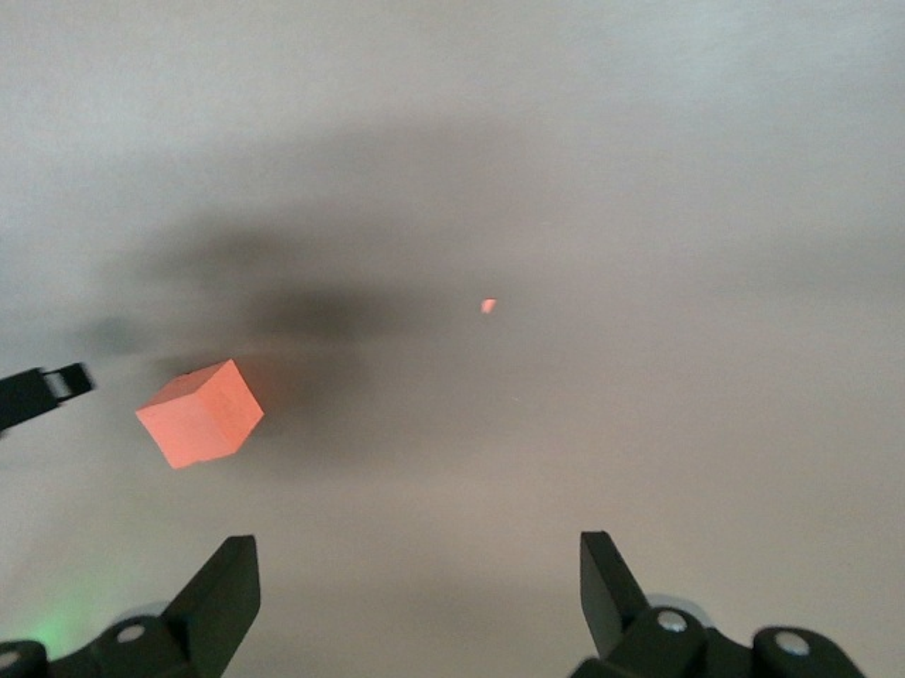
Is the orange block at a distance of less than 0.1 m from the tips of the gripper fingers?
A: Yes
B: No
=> B
